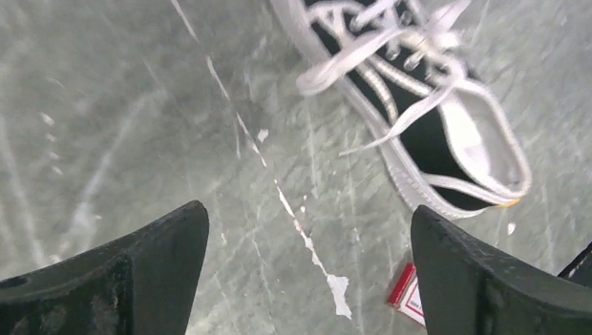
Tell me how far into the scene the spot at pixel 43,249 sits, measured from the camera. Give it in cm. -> 24.7 cm.
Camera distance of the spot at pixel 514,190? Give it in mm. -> 261 mm.
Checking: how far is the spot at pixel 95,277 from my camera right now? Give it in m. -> 0.084 m.
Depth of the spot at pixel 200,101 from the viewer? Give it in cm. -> 27.7 cm.
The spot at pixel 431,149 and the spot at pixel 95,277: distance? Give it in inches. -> 8.7 in.
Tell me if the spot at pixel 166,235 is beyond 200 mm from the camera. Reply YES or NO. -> NO.
